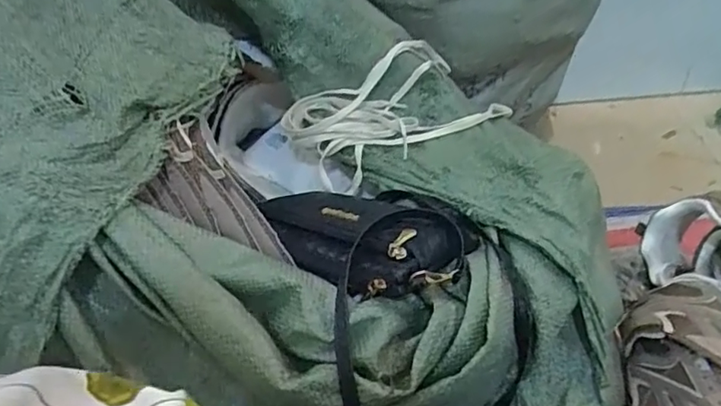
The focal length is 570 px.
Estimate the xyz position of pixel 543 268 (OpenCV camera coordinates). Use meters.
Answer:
(0.154, 0.055, 0.484)

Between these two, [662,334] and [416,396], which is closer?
[416,396]

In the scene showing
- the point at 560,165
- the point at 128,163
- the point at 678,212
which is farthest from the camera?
the point at 678,212

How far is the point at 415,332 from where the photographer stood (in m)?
0.45

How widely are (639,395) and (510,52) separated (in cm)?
46.2

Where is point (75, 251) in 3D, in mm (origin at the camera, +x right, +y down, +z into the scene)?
(-213, 36, 430)

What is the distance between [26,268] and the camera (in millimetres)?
431

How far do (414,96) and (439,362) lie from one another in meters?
0.31

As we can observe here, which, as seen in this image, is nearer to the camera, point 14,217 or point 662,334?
point 14,217

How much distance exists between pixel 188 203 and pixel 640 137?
1.11 meters

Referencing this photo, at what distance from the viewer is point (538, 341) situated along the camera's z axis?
18.71 inches

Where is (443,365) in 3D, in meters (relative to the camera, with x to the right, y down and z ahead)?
(0.062, 0.120, 0.425)

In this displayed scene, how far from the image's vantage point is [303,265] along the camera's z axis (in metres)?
0.49

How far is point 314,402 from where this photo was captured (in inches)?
16.68

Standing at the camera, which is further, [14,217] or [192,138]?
[192,138]

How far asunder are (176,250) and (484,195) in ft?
0.91

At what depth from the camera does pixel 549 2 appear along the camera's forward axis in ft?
2.53

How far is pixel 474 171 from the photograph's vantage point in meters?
0.56

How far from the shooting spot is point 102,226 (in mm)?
439

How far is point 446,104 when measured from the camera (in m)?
0.63

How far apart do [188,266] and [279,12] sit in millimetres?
270

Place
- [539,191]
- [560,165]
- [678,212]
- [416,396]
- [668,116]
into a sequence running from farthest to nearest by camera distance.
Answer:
[668,116], [678,212], [560,165], [539,191], [416,396]

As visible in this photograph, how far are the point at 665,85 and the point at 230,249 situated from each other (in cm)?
131.0
